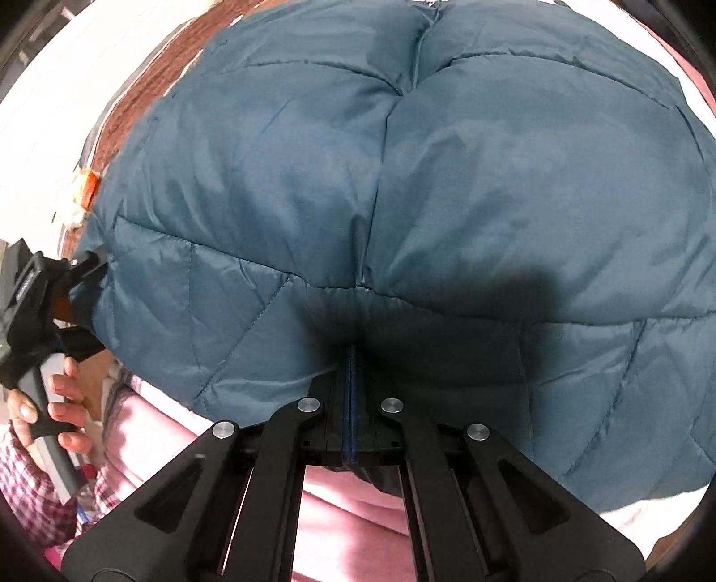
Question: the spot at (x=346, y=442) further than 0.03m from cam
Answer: yep

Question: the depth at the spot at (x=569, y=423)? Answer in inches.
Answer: approx. 3.0in

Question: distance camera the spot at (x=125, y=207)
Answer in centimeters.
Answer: approx. 13.3cm

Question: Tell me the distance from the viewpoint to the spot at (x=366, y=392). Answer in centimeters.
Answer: approx. 8.5cm

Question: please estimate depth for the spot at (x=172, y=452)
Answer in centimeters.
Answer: approx. 16.4cm

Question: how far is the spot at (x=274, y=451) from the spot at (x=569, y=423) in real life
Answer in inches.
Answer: approx. 4.4in

